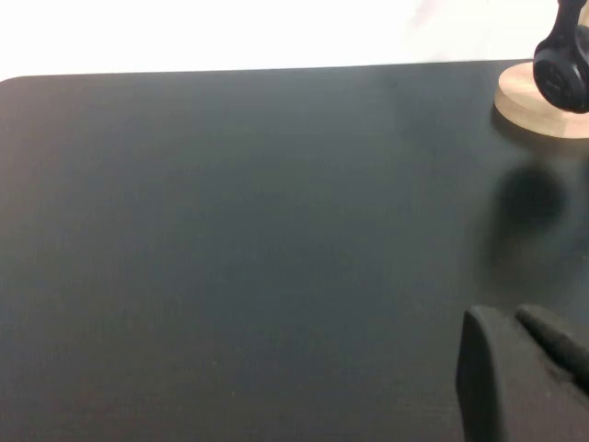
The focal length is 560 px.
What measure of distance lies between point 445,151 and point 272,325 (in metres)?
0.242

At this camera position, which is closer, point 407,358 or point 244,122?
point 407,358

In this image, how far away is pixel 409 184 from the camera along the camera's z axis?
1.436 feet

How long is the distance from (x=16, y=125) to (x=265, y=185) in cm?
29.3

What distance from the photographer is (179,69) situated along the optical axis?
68.4 cm

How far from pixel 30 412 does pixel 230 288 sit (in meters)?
0.127

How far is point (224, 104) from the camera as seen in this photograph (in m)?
0.582

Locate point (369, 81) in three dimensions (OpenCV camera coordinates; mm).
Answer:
(79, -158, 609)

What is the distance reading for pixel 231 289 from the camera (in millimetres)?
350

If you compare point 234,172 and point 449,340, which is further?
point 234,172

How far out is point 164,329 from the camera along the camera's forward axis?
327mm

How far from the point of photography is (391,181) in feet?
1.453

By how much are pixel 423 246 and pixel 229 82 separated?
348 mm

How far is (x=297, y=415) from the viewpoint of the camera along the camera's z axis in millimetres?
275

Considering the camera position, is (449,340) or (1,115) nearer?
(449,340)

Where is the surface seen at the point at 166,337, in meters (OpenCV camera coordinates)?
(-0.075, 0.064, 0.322)

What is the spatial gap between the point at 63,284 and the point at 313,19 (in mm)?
432

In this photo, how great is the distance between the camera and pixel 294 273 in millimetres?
360

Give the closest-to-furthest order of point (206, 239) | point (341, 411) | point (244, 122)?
point (341, 411) → point (206, 239) → point (244, 122)

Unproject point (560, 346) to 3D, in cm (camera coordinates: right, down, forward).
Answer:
(4.5, 2.1, 9.6)

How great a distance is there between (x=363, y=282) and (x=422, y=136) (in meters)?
0.204

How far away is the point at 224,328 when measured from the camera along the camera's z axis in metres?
0.324

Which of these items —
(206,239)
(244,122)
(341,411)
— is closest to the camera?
(341,411)
